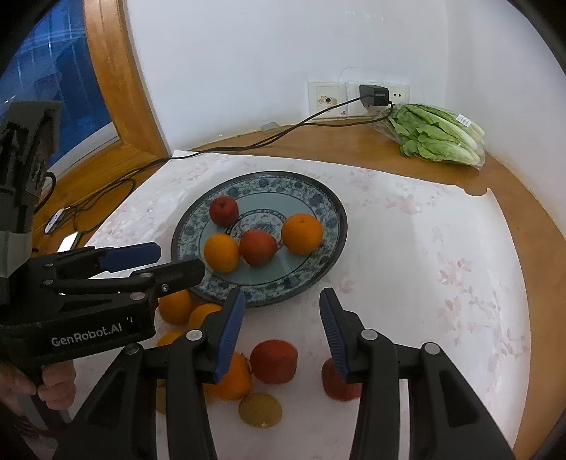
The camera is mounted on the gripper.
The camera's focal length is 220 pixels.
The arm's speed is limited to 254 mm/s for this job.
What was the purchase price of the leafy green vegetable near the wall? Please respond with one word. Unknown
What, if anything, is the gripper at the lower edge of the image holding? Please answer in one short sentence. The gripper does not appear to be holding anything.
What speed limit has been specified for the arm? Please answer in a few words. 254 mm/s
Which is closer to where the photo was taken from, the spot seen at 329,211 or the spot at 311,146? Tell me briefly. That would be the spot seen at 329,211.
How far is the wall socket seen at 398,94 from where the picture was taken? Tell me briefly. Somewhere near 39 cm.
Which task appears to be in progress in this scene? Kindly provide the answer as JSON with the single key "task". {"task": "moving round, fruit-like items between the table and a dark speckled plate"}
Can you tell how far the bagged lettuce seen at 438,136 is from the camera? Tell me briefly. Its depth is about 27 cm.
